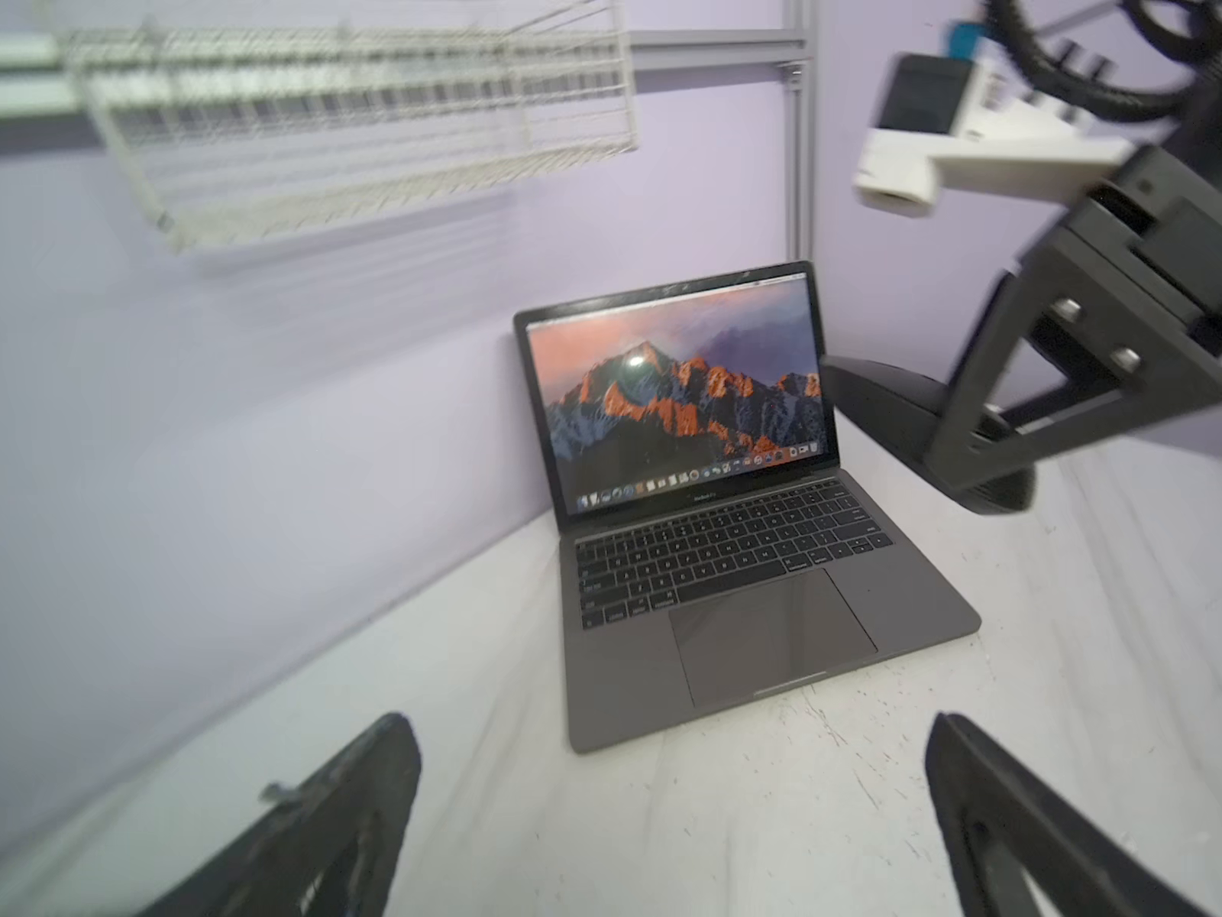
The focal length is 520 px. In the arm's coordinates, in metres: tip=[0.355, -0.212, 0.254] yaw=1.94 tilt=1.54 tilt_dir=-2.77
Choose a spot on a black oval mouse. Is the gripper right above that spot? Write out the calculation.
Black oval mouse: pixel (887, 396)
Spot straight below the gripper: below the image
Gap right in the image ≈ 0.081 m
Gap up in the image ≈ 0.128 m
Image right, in the arm's axes = (cos(yaw), sin(yaw)) = (cos(1.94), sin(1.94)) = (-0.361, 0.933)
Image up, in the arm's axes = (-sin(yaw), cos(yaw)) = (-0.933, -0.361)
Move = gap right · image right + gap up · image up = 0.081 · (-0.361, 0.933) + 0.128 · (-0.933, -0.361) = (-0.149, 0.029) m
New position = tip + move = (0.355, -0.212) + (-0.149, 0.029) = (0.206, -0.183) m
Distance to move = √((-0.149)² + 0.029²) = 0.152 m
Lined up (within 0.02 m)? 0.152 ≥ 0.02, so no
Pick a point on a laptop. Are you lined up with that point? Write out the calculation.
Laptop: pixel (751, 571)
Spot straight below the gripper: below the image
Gap right in the image ≈ 0.033 m
Gap up in the image ≈ 0.283 m
Image right, in the arm's axes = (cos(yaw), sin(yaw)) = (cos(1.94), sin(1.94)) = (-0.361, 0.933)
Image up, in the arm's axes = (-sin(yaw), cos(yaw)) = (-0.933, -0.361)
Move = gap right · image right + gap up · image up = 0.033 · (-0.361, 0.933) + 0.283 · (-0.933, -0.361) = (-0.276, -0.071) m
New position = tip + move = (0.355, -0.212) + (-0.276, -0.071) = (0.079, -0.283) m
Distance to move = √((-0.276)² + (-0.071)²) = 0.285 m
Lined up (within 0.02 m)? 0.285 ≥ 0.02, so no
